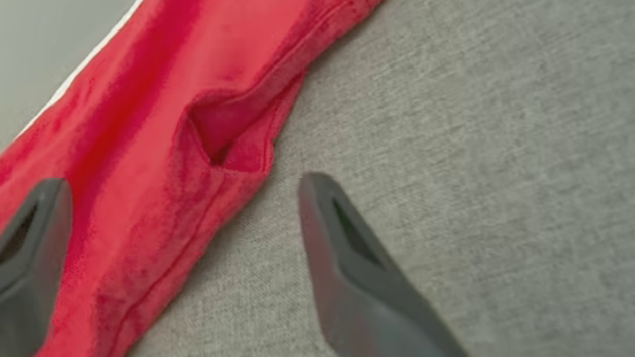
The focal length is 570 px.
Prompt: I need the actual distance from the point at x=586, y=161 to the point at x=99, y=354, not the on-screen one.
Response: 14 cm

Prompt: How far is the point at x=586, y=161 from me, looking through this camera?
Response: 13 cm

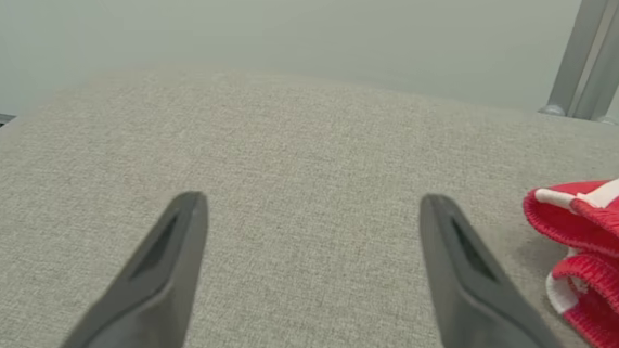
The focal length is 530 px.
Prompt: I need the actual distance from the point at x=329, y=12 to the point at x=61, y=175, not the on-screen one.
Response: 51 cm

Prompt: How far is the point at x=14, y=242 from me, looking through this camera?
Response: 28 cm

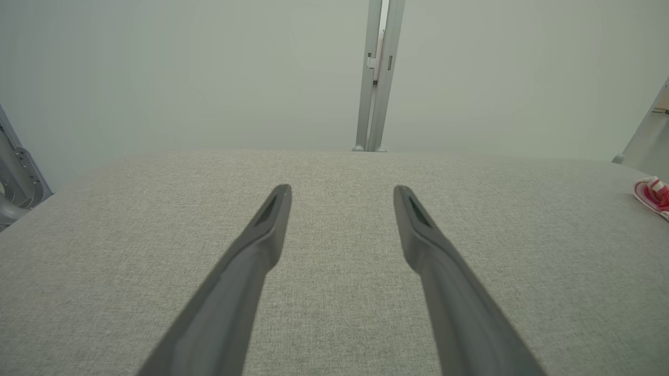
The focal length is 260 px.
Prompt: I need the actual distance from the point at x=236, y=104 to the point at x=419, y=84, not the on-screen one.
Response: 50 cm

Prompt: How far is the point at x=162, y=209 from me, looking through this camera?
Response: 29 cm

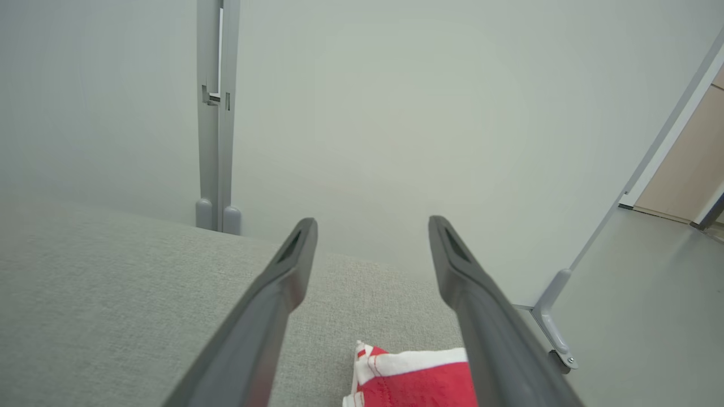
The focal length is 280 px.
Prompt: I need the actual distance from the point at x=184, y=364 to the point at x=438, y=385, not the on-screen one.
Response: 19 cm

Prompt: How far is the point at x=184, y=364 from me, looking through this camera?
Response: 21 cm

